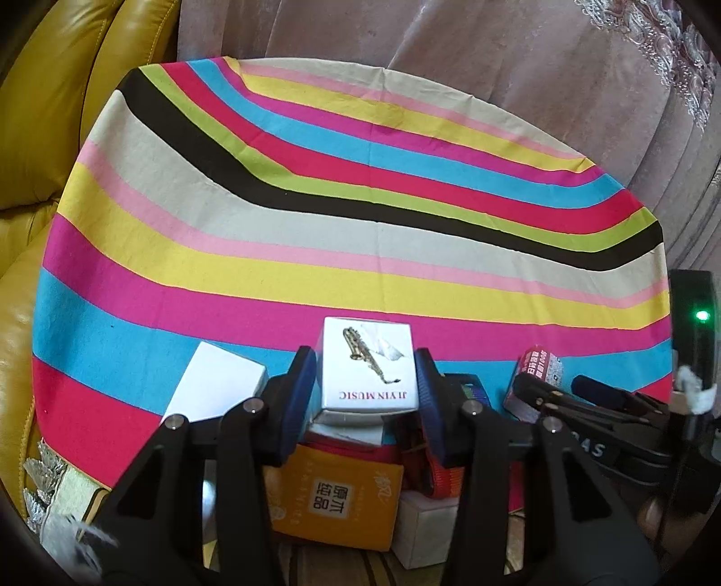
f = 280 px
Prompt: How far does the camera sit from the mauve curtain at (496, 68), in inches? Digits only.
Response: 14.8

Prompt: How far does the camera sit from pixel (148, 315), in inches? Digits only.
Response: 6.6

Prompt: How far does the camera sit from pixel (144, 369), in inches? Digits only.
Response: 5.6

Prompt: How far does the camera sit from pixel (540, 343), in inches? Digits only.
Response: 9.1

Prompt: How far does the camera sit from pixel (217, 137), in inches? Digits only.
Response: 9.9

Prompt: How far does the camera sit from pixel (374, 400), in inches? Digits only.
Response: 3.9

